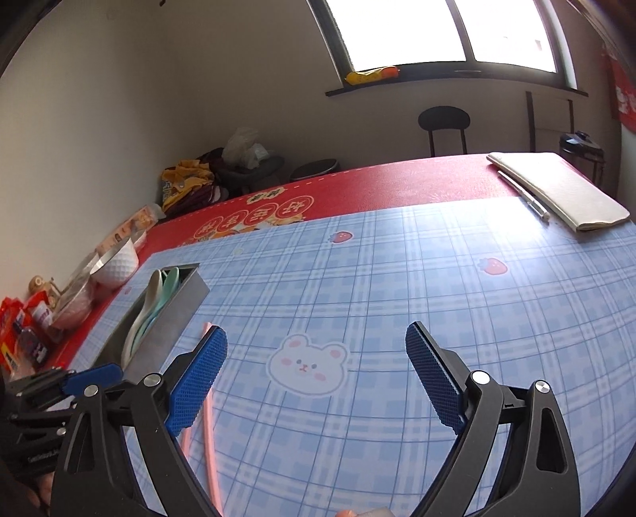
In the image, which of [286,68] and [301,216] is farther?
[286,68]

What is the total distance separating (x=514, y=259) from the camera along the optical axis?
0.585 ft

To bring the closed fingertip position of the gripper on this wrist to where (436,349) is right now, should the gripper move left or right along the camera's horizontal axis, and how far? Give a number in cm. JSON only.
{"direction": "right", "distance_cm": 4.7}

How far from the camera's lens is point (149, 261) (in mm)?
501

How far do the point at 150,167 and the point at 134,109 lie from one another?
1.097ft

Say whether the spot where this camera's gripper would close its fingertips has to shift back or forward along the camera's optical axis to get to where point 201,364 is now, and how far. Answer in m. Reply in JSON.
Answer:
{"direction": "back", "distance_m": 0.045}

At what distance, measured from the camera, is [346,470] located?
107 millimetres

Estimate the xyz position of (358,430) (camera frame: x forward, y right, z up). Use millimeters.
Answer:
(126, 28, -104)

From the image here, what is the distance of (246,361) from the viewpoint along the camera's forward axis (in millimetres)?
198

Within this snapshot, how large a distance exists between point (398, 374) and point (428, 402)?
0.031 metres

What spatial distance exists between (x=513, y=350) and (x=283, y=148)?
129.4cm

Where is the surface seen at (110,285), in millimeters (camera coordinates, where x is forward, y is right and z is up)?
(433, -481, -50)

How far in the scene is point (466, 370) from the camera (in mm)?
70

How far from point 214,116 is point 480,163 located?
4.399 ft

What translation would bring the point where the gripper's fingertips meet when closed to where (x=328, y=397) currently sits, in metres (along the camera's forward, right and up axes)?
(0.022, 0.009, -0.055)

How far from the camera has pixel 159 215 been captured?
0.809m

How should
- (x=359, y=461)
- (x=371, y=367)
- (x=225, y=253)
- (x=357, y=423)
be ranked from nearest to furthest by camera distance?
(x=359, y=461), (x=357, y=423), (x=371, y=367), (x=225, y=253)

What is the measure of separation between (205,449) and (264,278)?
7.81 inches

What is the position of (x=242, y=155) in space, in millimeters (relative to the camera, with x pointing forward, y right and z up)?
(1042, -336, 513)

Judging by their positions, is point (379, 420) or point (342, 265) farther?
point (342, 265)

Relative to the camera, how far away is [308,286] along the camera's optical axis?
25.2 centimetres

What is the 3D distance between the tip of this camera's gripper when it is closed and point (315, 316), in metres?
0.087

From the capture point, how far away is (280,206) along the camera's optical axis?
457 millimetres

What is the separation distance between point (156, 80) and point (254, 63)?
0.557 metres

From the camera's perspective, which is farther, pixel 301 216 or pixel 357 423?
pixel 301 216

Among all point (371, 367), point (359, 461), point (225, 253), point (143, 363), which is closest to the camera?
point (359, 461)

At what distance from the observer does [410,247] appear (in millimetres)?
245
